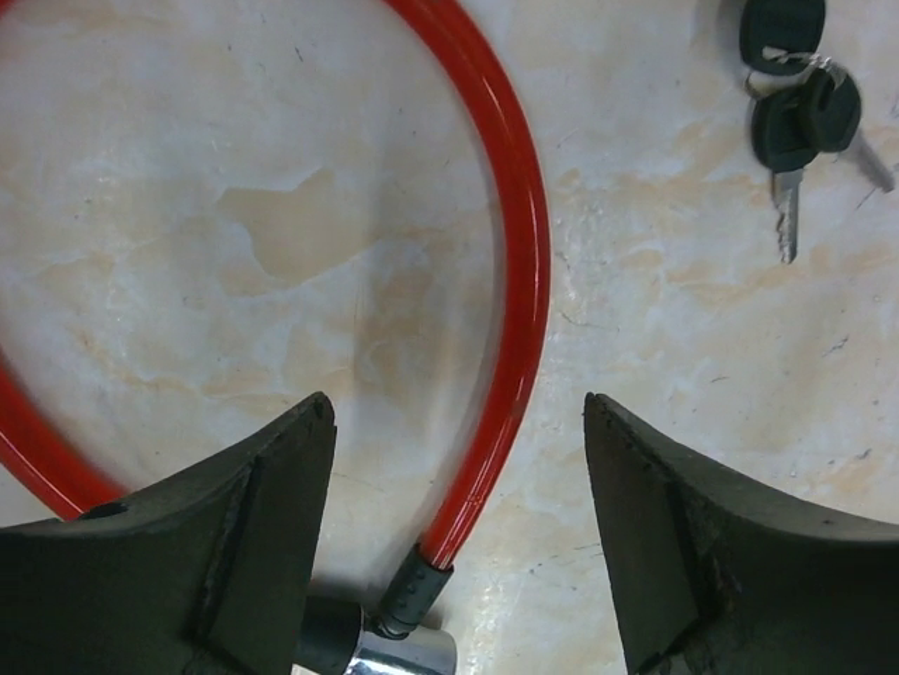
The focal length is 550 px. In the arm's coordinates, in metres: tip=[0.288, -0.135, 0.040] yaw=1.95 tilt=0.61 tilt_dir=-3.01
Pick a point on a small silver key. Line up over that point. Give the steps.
Small silver key: pixel (788, 182)
Going straight down, the gripper lands at: (446, 375)
Gap right in the picture ≈ 0.109 m
Gap up in the picture ≈ 0.058 m
Picture right, in the arm's axes = (cos(yaw), sin(yaw)) = (cos(1.95), sin(1.95)) = (-0.370, 0.929)
Picture up, in the arm's axes = (-sin(yaw), cos(yaw)) = (-0.929, -0.370)
Move = gap right · picture right + gap up · picture up = 0.109 · (-0.370, 0.929) + 0.058 · (-0.929, -0.370) = (-0.094, 0.080) m
Goal = tip + move = (0.288, -0.135) + (-0.094, 0.080) = (0.194, -0.055) m
Distance to move = √((-0.094)² + 0.080²) = 0.123 m
Lined up before moving (within 0.02 m)? 0.123 ≥ 0.02, so no
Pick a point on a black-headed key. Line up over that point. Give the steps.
Black-headed key: pixel (788, 27)
Going straight down, the gripper lands at: (446, 375)
Gap right in the picture ≈ 0.088 m
Gap up in the picture ≈ 0.096 m
Picture right, in the arm's axes = (cos(yaw), sin(yaw)) = (cos(1.95), sin(1.95)) = (-0.370, 0.929)
Picture up, in the arm's axes = (-sin(yaw), cos(yaw)) = (-0.929, -0.370)
Move = gap right · picture right + gap up · picture up = 0.088 · (-0.370, 0.929) + 0.096 · (-0.929, -0.370) = (-0.122, 0.046) m
Goal = tip + move = (0.288, -0.135) + (-0.122, 0.046) = (0.166, -0.089) m
Distance to move = √((-0.122)² + 0.046²) = 0.130 m
Lined up before moving (within 0.02 m)? 0.130 ≥ 0.02, so no
